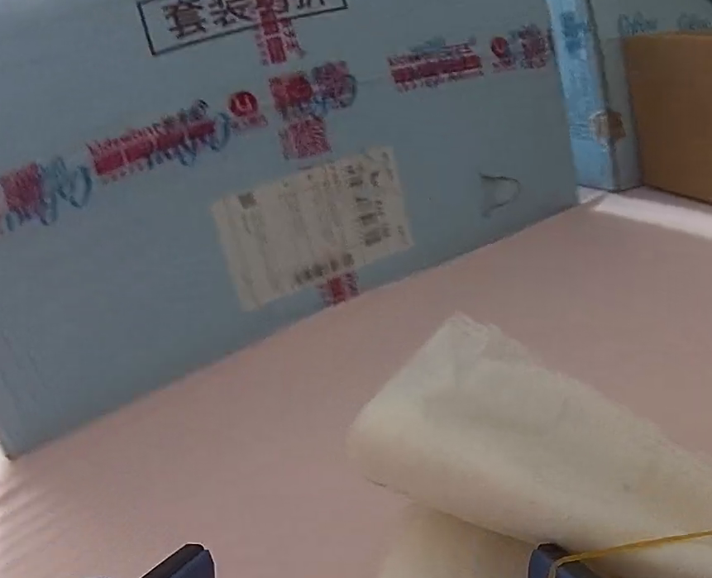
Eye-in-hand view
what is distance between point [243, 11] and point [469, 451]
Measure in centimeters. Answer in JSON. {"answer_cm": 31.0}
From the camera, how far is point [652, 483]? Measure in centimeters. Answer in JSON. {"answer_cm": 13.9}
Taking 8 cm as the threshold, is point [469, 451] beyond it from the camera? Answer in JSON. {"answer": true}
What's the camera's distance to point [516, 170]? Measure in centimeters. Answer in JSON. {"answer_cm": 46.6}
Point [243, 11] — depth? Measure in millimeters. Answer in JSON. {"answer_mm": 352}
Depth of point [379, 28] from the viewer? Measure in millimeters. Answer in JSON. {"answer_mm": 393}
